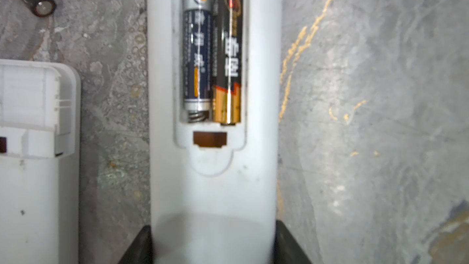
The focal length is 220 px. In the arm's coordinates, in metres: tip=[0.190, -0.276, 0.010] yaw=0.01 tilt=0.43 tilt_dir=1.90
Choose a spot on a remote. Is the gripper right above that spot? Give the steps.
Remote: pixel (214, 180)
Spot straight below the gripper: (209, 238)
Error right in the image ≈ 0.003 m
Error up in the image ≈ 0.029 m
Image right, in the arm's axes = (cos(yaw), sin(yaw)) = (cos(0.01), sin(0.01)) = (1.000, 0.010)
Image up, in the arm's axes = (-sin(yaw), cos(yaw)) = (-0.010, 1.000)
Move = error right × image right + error up × image up = 0.003 × (1.000, 0.010) + 0.029 × (-0.010, 1.000) = (0.003, 0.029) m
Target = tip + move = (0.190, -0.276) + (0.003, 0.029) = (0.193, -0.247) m
Distance to move = √(0.003² + 0.029²) = 0.029 m
Lined up (within 0.02 m)? 0.029 ≥ 0.02, so no
